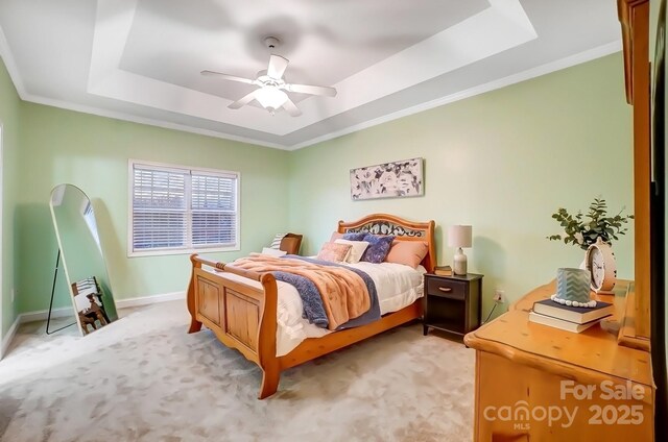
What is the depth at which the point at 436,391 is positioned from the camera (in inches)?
86.4

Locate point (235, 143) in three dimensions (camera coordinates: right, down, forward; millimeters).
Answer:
(-1695, -1336, 5309)

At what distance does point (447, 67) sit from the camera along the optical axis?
304 centimetres

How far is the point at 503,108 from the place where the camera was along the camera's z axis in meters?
3.23

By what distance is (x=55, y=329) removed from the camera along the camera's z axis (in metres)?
3.41

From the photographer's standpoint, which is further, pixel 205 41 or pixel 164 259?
pixel 164 259

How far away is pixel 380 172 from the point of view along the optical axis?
435 cm

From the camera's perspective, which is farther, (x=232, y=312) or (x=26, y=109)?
(x=26, y=109)

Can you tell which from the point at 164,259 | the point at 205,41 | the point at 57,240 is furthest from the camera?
the point at 164,259

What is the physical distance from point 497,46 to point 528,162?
112 centimetres

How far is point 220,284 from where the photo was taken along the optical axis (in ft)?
9.15

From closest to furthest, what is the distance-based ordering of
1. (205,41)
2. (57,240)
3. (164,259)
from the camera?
(205,41) < (57,240) < (164,259)

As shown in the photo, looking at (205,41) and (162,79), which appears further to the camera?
(162,79)

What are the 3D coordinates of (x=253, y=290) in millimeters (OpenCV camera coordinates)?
(-600, 515, 2291)

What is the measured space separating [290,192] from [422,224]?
9.79 ft

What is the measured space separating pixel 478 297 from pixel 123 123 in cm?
498

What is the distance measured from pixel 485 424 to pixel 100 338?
3.70m

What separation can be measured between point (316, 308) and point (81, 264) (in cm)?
316

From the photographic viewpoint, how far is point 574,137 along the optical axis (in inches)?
109

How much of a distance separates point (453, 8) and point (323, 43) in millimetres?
1200

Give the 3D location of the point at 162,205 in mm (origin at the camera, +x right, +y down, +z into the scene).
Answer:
(-2557, -225, 4602)

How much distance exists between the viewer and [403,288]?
3.26 meters

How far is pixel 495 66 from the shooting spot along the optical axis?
2.94 metres
